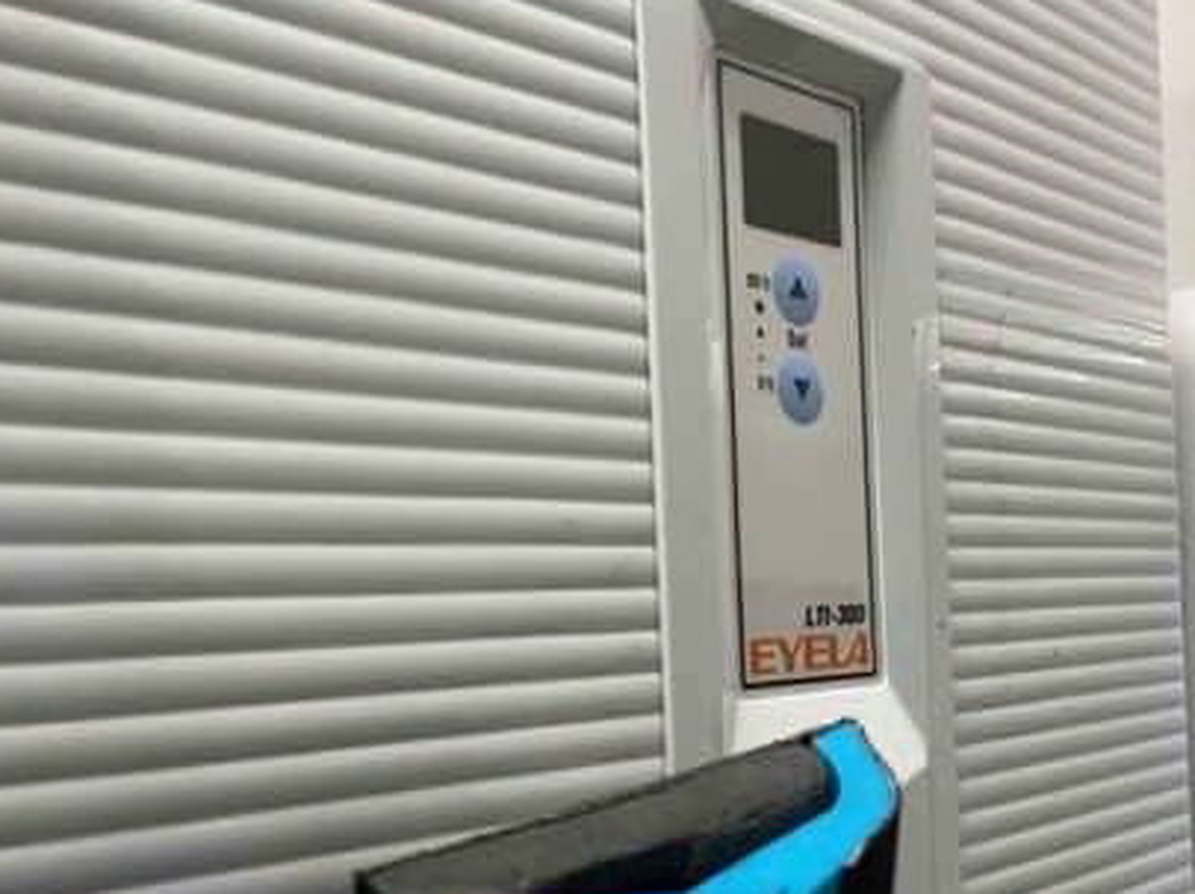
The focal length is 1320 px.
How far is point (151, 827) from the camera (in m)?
0.167
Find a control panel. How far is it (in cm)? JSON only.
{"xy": [801, 455], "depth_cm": 24.8}
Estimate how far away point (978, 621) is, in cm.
28.0
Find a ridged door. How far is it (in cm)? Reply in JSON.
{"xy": [231, 485], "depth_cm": 17.3}
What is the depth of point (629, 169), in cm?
21.6
